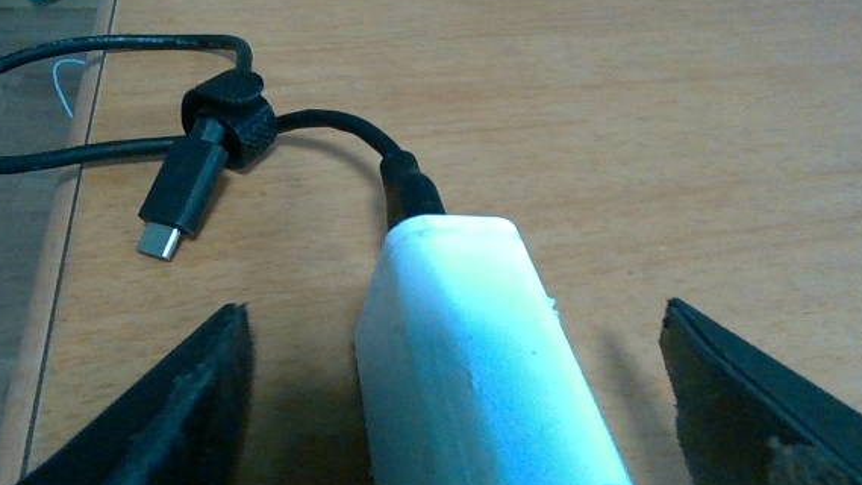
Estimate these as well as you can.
(1) Give the distance from the end effector fingertips to the black plug at (179, 202).
Solution: Approx. 2.5 inches
